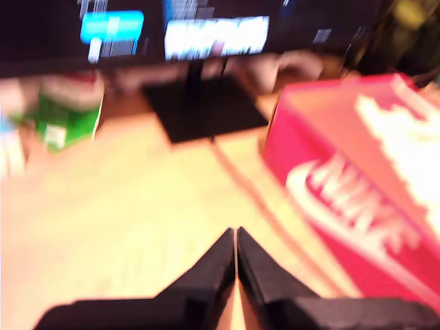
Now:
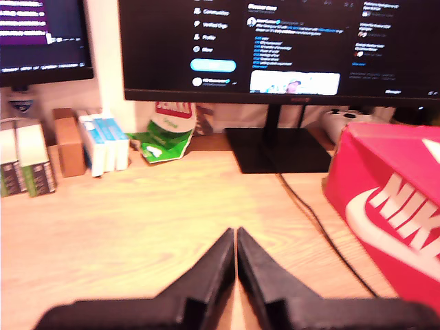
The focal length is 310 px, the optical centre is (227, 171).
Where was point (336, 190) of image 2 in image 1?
[275, 157]
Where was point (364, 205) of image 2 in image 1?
[305, 180]
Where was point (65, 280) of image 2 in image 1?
out of view
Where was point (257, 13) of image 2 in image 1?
out of view
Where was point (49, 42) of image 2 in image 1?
out of view
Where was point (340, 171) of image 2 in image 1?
[278, 141]
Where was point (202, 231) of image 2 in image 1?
[141, 238]
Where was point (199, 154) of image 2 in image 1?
[115, 123]
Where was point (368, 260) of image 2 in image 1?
[312, 233]
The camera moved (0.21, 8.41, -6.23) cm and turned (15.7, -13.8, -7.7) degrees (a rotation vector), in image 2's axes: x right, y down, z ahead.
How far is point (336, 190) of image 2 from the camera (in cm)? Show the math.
In image 1: (275, 157)
Lens distortion: small
With the camera's turn undone = (275, 157) rotated by (-15.7, 13.8, 7.7) degrees = (355, 258)
Parallax in y = 258 - 190 = 68 px
Pixels from centre = 258 - 171 = 87 px
Depth = (focal length * move down - pixels from centre * move ahead) / parallax = (310 * 8.41 - 87 * (-6.23)) / 68 = (2607.1 - (-542.01)) / 68 = 3149.11 / 68 = 46.3 cm
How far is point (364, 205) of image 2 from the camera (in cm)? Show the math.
In image 1: (305, 180)
Lens distortion: small
With the camera's turn undone = (305, 180) rotated by (-15.7, 13.8, 7.7) degrees = (390, 292)
Parallax in y = 292 - 205 = 87 px
Pixels from centre = 292 - 171 = 121 px
Depth = (focal length * move down - pixels from centre * move ahead) / parallax = (310 * 8.41 - 121 * (-6.23)) / 87 = (2607.1 - (-753.83)) / 87 = 3360.93 / 87 = 38.6 cm
